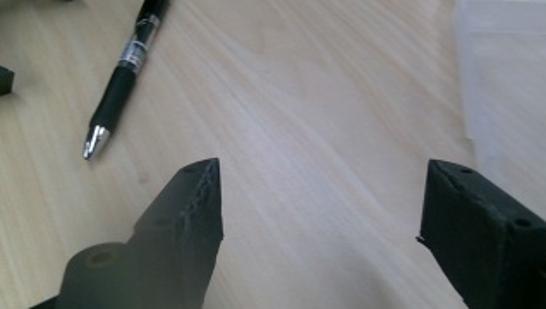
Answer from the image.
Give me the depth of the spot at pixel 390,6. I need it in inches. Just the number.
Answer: 8.8
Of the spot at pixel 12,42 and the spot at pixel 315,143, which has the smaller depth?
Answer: spot at pixel 315,143
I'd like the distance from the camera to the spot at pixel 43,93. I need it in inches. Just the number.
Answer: 8.4
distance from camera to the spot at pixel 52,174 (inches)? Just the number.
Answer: 7.3
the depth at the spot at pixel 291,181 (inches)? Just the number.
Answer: 6.6
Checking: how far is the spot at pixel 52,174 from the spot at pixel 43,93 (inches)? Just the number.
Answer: 2.2
